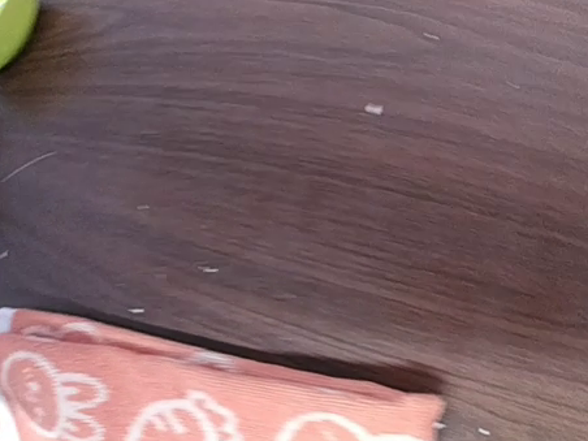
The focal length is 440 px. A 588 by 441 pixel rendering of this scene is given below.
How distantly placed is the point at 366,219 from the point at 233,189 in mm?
68

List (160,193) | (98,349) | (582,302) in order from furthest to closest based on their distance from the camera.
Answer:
(160,193) > (98,349) > (582,302)

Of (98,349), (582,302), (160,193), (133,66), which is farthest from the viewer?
(133,66)

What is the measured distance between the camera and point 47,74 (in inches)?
11.00

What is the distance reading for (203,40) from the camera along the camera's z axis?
9.70 inches

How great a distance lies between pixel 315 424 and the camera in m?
0.178

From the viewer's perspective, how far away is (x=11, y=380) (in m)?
0.201

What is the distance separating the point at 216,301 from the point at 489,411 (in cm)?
13.8

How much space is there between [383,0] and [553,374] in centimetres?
21.0

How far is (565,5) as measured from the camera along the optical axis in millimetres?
197

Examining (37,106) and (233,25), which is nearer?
(233,25)

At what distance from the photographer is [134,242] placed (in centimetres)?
22.9

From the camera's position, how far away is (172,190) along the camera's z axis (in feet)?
0.752

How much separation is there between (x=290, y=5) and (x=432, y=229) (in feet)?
0.494

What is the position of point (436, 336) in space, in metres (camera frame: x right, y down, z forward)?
(0.063, 0.050, 0.182)

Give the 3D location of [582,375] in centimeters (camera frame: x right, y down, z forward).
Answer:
(13.0, 6.7, 16.1)

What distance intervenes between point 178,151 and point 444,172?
0.452 ft

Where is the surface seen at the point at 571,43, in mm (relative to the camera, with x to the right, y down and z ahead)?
(148, -98, 192)

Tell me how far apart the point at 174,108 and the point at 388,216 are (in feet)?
0.438

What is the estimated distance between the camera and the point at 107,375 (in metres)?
0.206

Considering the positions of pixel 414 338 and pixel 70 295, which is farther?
pixel 70 295

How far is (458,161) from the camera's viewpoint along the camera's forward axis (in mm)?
196
